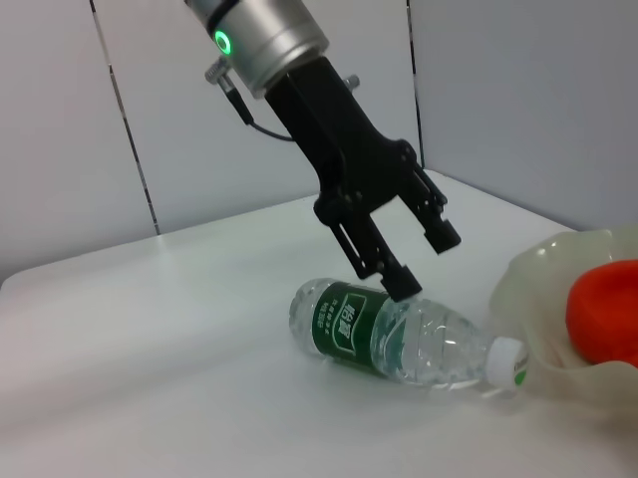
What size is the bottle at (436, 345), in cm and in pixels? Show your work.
Actual size ≈ 17.7 cm
Edge pixels: (290, 314), (526, 365)
Apparent size = √((526 − 290)² + (365 − 314)²) = 241 px
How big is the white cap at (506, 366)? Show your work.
Actual size ≈ 3.2 cm
Edge pixels: (502, 389), (511, 339)
Apparent size = √((511 − 502)² + (389 − 339)²) = 51 px
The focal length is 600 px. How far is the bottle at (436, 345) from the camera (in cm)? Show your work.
Depth = focal length × actual size ÷ apparent size = 600 × 17.7 ÷ 241 = 44.1 cm
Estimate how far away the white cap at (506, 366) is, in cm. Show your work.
Depth = focal length × actual size ÷ apparent size = 600 × 3.2 ÷ 51 = 37.6 cm
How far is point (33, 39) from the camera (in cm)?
70.9
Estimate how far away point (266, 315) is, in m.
0.566
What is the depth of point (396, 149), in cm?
35.3
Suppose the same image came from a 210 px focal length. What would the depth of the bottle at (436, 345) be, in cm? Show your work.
Depth = focal length × actual size ÷ apparent size = 210 × 17.7 ÷ 241 = 15.4 cm
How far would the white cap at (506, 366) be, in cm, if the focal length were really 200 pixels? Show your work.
Depth = focal length × actual size ÷ apparent size = 200 × 3.2 ÷ 51 = 12.5 cm
